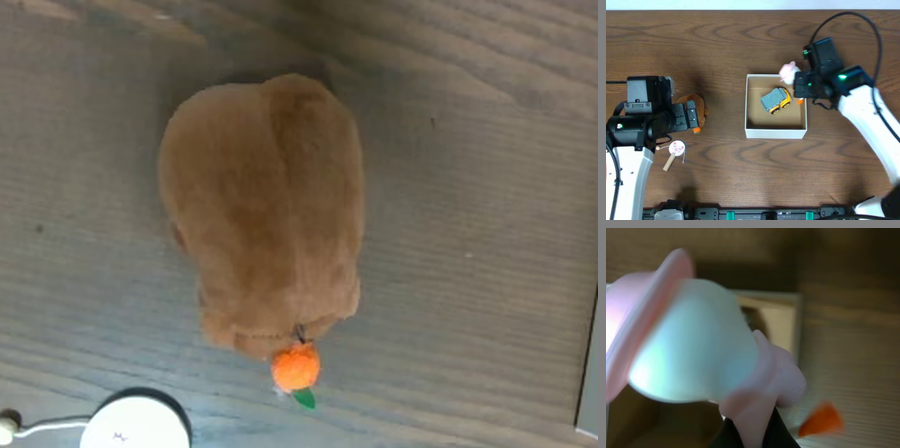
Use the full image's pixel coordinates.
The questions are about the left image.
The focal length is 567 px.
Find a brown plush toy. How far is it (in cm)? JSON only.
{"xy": [263, 214], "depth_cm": 19.9}
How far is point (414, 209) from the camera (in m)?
0.291
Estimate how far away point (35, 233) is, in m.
0.269
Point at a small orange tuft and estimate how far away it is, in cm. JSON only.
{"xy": [294, 368], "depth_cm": 23.5}
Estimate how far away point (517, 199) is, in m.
0.298
